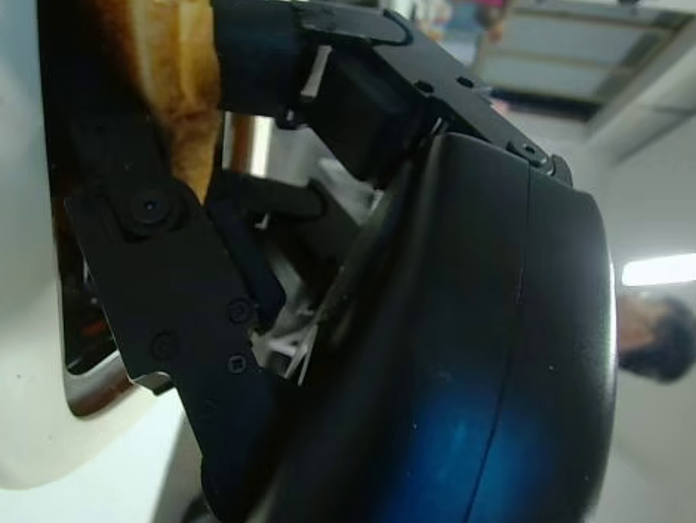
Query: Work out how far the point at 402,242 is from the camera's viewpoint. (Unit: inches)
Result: 2.6 inches.
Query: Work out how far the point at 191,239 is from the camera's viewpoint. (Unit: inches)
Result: 2.9 inches.
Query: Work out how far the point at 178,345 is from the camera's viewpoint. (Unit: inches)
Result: 2.8 inches.
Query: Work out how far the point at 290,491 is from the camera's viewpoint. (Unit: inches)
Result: 2.3 inches.
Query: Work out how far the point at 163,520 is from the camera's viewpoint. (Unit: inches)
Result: 96.9 inches.
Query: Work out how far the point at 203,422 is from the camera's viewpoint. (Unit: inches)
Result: 2.7 inches.
